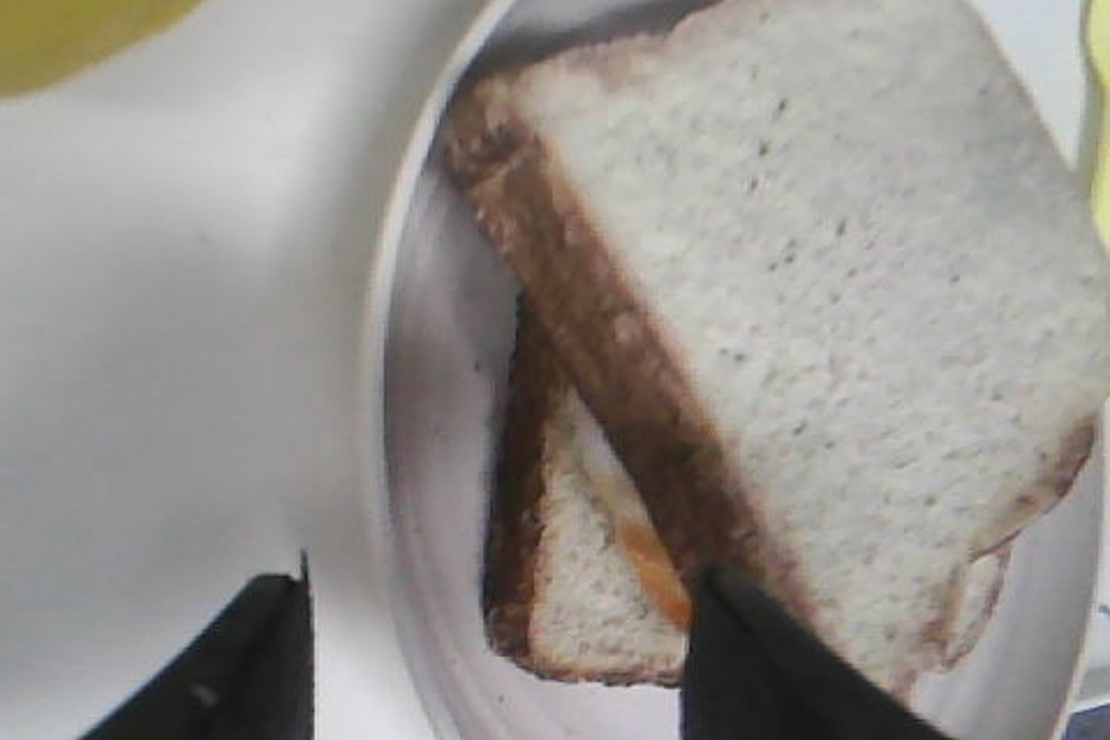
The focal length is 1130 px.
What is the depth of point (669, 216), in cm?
16.8
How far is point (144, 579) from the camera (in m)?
0.174
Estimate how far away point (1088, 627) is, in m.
0.268
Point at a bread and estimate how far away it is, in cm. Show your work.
Position in the image: (792, 227)
Opposite edges: (678, 26), (982, 555)
Size in the image = √((982 - 678)² + (555 - 26)²) = 610 px
Physical size ≈ 10.0 cm
Distance = focal length · physical size / size in the image = 1130 · 10.0 / 610 = 18.5 cm
